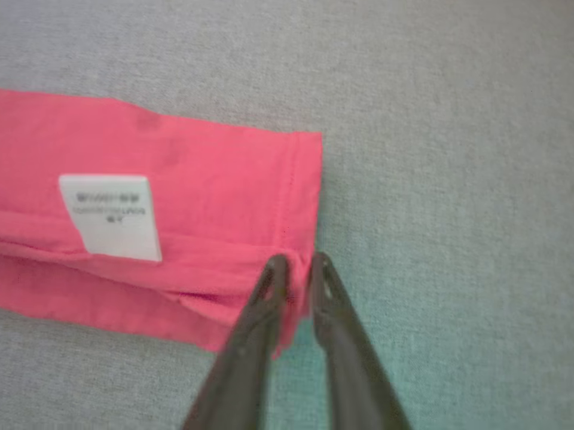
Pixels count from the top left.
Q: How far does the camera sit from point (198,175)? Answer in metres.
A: ~0.153 metres
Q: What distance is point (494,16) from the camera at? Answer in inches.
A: ~8.8 inches
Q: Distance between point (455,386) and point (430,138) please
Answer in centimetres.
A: ~13.1 centimetres
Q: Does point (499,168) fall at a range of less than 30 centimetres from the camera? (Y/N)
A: Y
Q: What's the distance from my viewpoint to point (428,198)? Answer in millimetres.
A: ~158 millimetres
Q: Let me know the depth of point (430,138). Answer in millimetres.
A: ~172 millimetres
